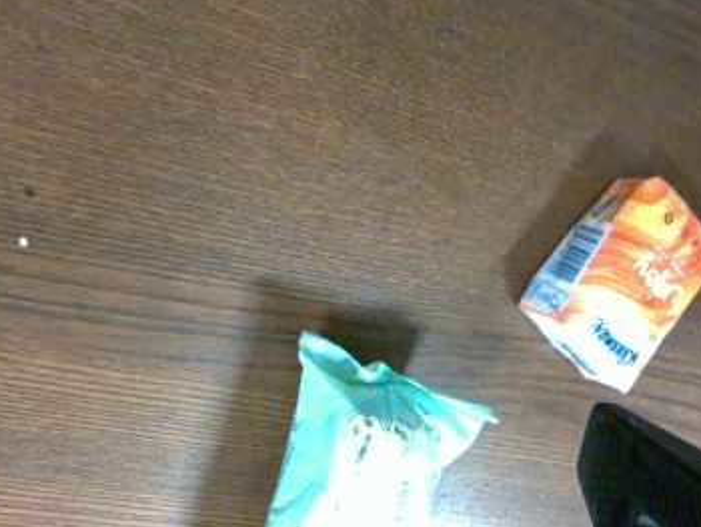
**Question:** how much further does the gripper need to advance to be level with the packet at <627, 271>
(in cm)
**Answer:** 15.1 cm

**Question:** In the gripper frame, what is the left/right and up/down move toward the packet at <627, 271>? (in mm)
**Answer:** 145 mm to the right, 61 mm down

